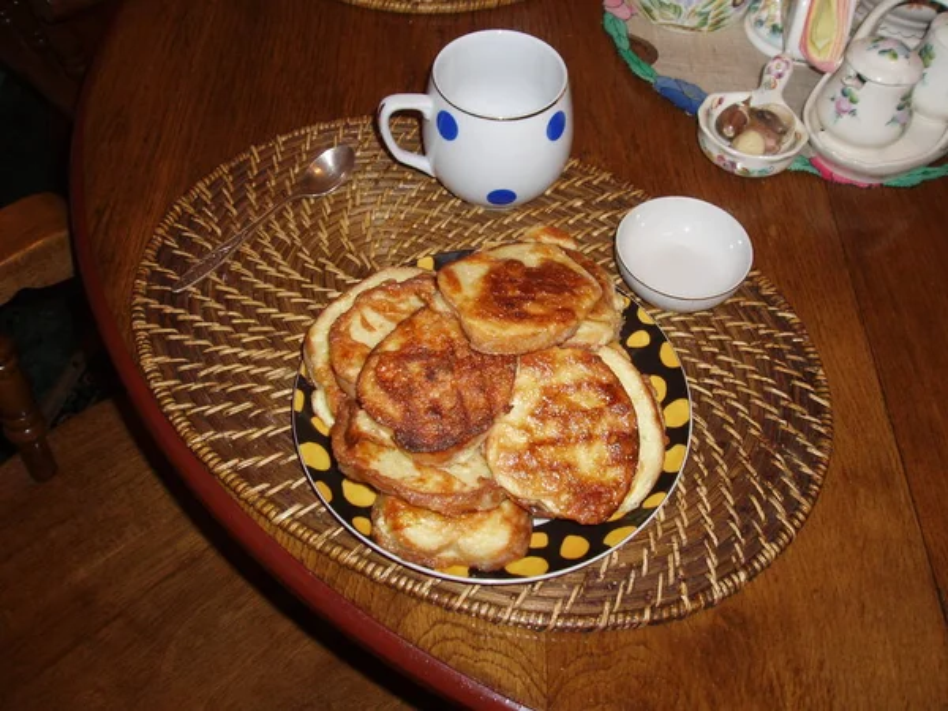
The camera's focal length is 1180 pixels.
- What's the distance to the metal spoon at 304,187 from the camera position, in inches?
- 27.1 inches
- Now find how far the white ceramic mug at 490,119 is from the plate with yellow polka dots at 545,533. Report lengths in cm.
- 21.7 centimetres
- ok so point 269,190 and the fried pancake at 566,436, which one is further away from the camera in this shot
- point 269,190
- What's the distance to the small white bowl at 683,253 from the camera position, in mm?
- 675 millimetres
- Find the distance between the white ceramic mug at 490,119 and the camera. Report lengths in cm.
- 61.6 centimetres
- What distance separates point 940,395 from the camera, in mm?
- 639 millimetres
